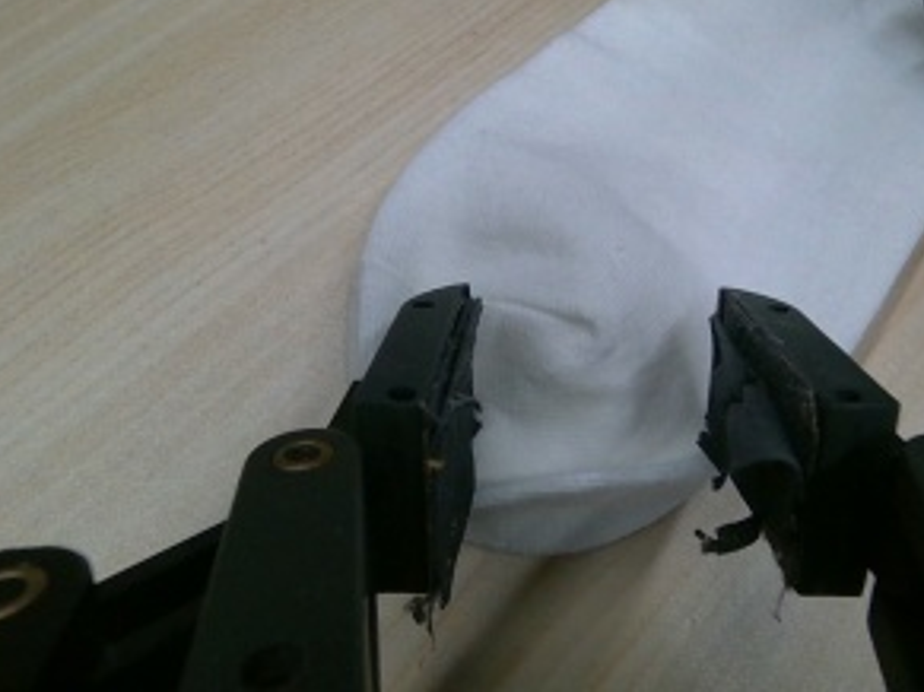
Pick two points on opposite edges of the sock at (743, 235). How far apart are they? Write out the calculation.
True span ≈ 8.5 cm
Endpoints: (558, 38), (845, 344)
Apparent span = sqrt((845 - 558)^2 + (344 - 38)^2) = 420 px
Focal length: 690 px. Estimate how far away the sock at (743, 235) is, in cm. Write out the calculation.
Depth = focal length * true span / apparent span = 690 * 8.5 / 420 = 14.0 cm
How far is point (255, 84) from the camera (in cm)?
13.7
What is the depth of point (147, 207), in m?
0.123
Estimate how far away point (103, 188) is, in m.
0.123
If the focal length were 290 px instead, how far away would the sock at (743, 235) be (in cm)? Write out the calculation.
Depth = focal length * true span / apparent span = 290 * 8.5 / 420 = 5.9 cm
